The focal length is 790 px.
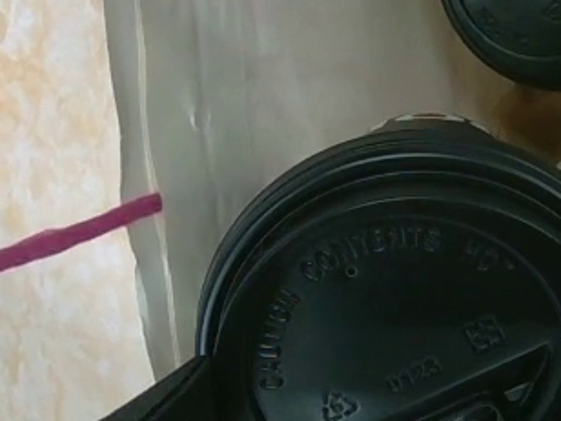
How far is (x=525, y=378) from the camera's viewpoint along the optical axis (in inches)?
5.33

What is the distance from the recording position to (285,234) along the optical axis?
139 millimetres

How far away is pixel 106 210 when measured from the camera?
0.586 m

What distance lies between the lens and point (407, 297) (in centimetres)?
13.6

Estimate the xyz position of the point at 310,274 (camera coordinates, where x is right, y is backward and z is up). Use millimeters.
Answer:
(6, -139, -11)

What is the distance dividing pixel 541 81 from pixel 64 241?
0.454 meters

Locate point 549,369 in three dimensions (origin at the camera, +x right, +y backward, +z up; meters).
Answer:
(0.048, -0.134, -0.028)

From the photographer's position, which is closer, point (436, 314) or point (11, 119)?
point (436, 314)

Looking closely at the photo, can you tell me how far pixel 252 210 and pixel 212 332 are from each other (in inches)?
0.93

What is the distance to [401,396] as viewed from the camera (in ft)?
0.463

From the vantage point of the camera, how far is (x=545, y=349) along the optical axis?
0.133 m

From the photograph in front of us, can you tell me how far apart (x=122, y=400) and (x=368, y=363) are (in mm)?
502

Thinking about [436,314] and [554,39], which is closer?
[436,314]

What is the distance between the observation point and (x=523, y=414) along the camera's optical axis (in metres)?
0.137

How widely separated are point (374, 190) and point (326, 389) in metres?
0.038

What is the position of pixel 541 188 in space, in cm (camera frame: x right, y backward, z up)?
(4.5, -13.1, 0.4)

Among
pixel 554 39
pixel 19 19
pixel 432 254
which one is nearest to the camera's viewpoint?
pixel 432 254

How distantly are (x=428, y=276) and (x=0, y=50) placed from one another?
54.9 centimetres

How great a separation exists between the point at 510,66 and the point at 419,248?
12.3 cm

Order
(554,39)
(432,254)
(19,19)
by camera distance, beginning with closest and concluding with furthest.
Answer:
1. (432,254)
2. (554,39)
3. (19,19)

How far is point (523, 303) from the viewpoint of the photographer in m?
0.132

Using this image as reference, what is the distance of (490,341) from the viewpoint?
135mm

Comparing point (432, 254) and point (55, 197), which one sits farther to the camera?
point (55, 197)
